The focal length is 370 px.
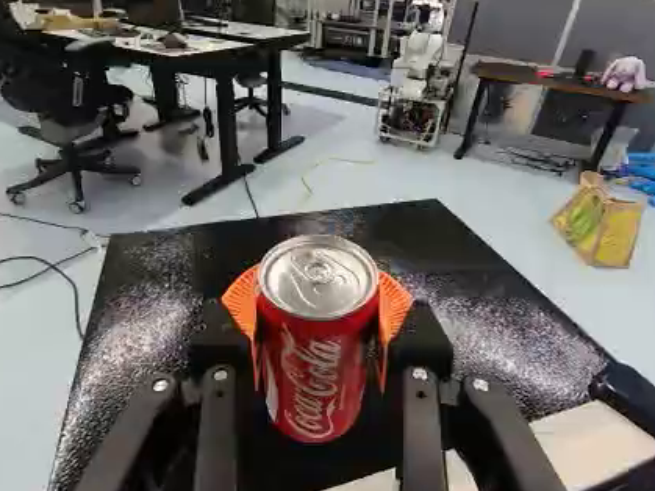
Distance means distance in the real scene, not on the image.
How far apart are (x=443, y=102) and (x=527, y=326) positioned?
2.663m

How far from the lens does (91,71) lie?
162.8 cm

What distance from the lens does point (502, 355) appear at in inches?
13.97

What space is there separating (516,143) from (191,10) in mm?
2612

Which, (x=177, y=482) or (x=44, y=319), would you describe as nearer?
(x=177, y=482)

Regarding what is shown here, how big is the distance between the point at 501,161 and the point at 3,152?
3.548 meters

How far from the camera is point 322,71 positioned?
506.6 cm

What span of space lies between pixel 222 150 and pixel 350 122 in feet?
5.355

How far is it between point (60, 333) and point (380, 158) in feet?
7.293

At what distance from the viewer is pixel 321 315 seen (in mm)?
157

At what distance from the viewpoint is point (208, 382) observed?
0.409ft

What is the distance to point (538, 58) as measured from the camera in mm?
2823

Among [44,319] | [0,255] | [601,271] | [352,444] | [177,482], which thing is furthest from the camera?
[601,271]

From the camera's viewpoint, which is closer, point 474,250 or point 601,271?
point 474,250

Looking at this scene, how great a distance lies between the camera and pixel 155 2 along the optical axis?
191.1 centimetres

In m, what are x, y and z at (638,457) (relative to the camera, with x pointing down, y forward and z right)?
(0.158, 0.287, 0.232)

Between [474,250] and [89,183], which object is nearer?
[474,250]

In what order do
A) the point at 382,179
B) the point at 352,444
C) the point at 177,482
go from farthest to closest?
the point at 382,179
the point at 352,444
the point at 177,482

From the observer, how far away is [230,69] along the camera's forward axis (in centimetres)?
175.0

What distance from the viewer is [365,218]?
53.2 cm

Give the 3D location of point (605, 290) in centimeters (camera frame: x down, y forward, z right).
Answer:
(20.4, 175.1, 127.8)

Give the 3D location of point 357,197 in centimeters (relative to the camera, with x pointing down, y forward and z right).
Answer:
(-28.8, 225.6, 17.8)

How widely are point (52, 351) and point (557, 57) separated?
3.532 m
